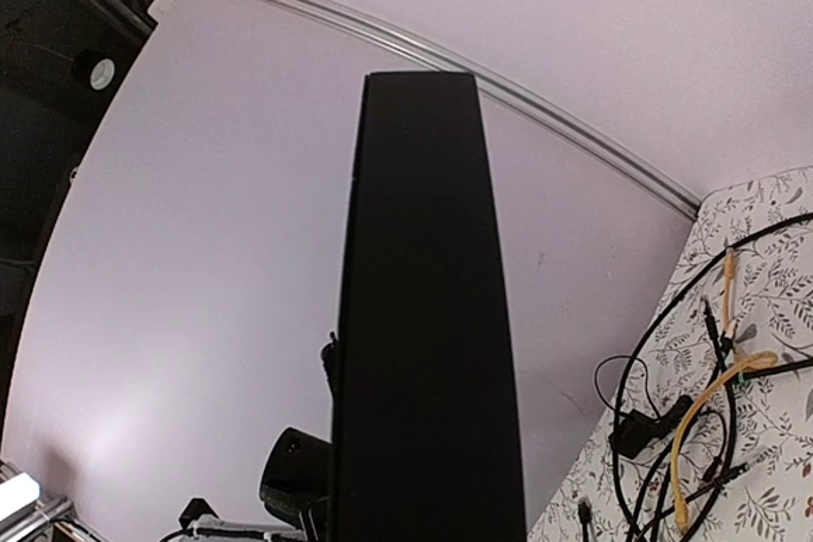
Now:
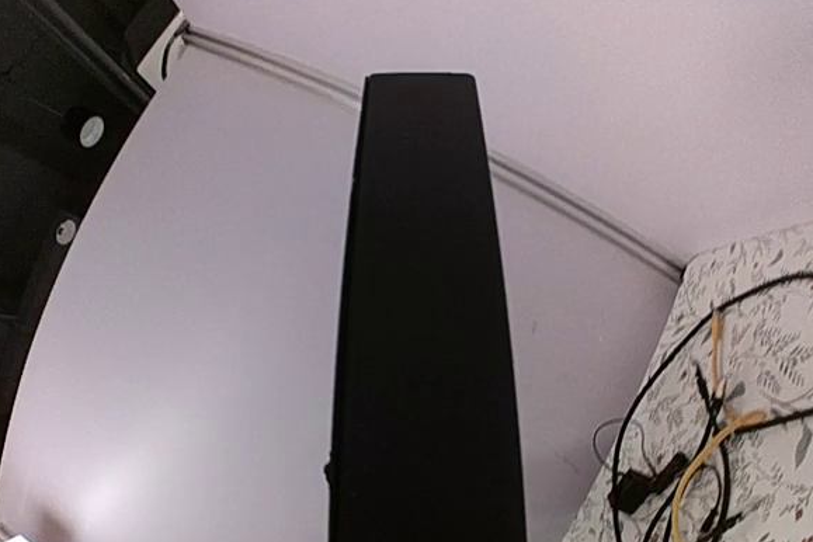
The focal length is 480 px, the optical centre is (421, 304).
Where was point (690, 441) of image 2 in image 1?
[696, 384]
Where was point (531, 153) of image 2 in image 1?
[539, 79]
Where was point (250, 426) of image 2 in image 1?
[248, 356]
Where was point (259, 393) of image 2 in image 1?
[257, 323]
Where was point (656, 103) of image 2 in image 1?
[666, 22]
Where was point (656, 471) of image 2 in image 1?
[660, 413]
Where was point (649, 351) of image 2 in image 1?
[659, 288]
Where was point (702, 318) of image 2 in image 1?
[715, 255]
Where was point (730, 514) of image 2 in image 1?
[734, 464]
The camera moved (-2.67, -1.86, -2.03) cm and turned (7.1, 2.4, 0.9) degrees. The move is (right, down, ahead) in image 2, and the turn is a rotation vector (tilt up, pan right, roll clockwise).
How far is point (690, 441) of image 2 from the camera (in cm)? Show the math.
Match in image 1: (696, 384)
Lens distortion: too large to triangulate
Depth ≈ 47.6 cm
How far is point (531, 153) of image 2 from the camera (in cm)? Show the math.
Match in image 1: (539, 79)
Lens distortion: too large to triangulate
Depth ≈ 66.1 cm
